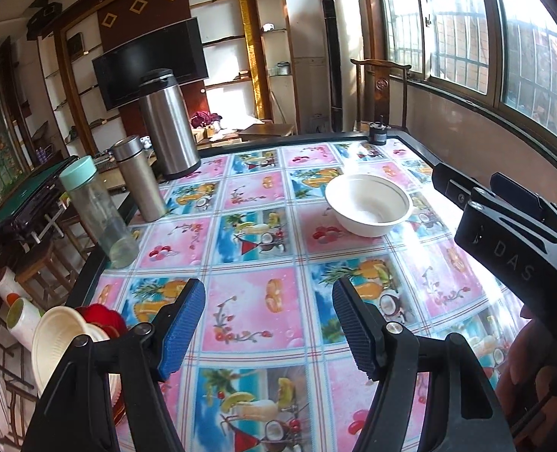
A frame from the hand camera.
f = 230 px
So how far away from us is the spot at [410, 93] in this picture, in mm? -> I'd estimate 1326 mm.
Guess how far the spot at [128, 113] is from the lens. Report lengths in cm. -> 203.0 cm from the camera.
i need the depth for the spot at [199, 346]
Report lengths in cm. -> I'd say 25.6 cm.
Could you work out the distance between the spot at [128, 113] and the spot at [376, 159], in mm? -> Somewhere around 2687 mm.
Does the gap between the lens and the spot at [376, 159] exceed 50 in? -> no
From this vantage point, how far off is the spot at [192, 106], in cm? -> Estimated at 213.8 cm.
